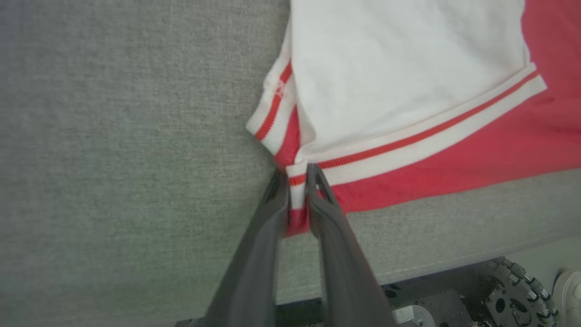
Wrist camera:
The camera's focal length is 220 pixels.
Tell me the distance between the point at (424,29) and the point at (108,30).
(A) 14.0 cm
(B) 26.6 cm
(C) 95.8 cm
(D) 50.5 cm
(A)

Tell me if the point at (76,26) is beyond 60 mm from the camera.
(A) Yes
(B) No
(A)

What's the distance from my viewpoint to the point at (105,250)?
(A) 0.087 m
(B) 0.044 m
(A)

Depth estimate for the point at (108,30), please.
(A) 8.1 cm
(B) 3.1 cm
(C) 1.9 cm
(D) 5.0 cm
(A)

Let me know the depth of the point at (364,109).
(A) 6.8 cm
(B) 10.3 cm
(B)

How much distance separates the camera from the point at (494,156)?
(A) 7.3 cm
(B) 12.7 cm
(B)

